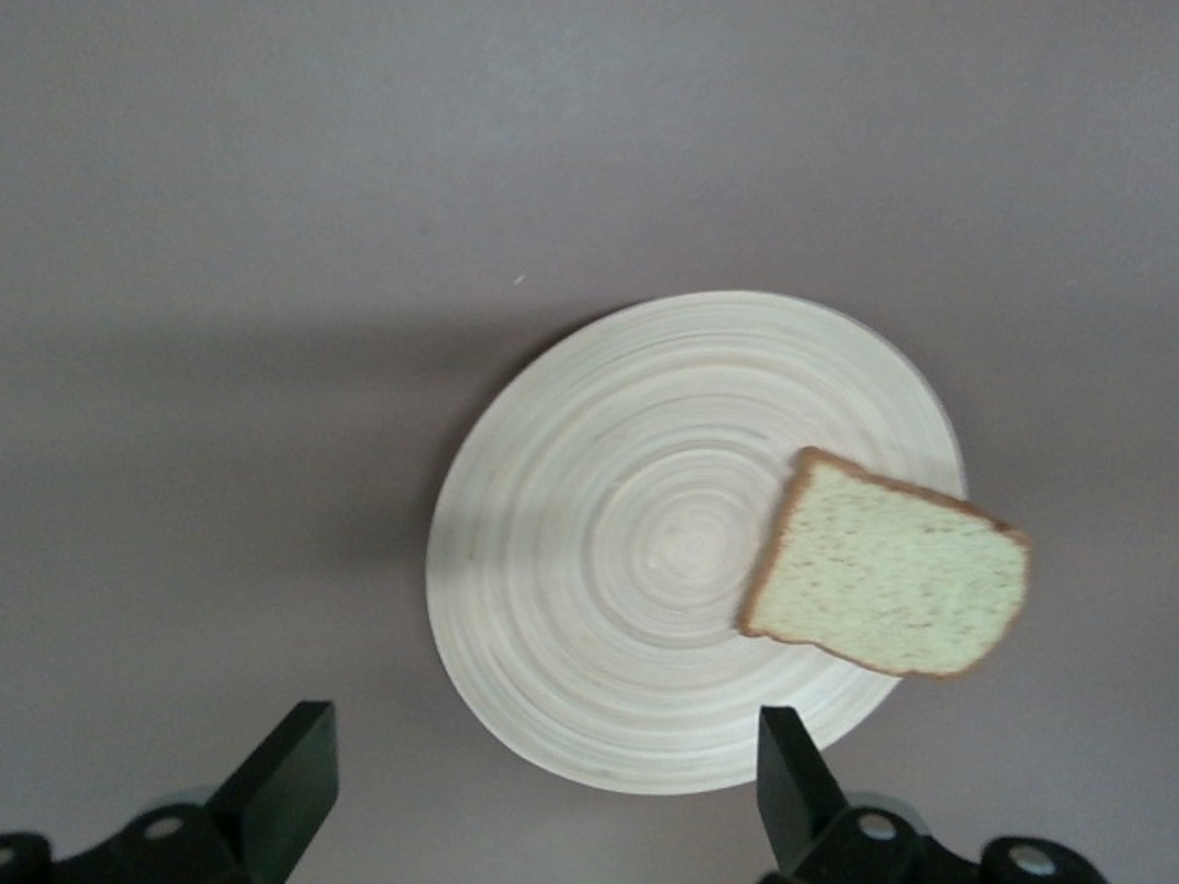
Does the width of the bread near column 887, row 571 exceed 8 cm? Return JSON. Answer: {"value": true}
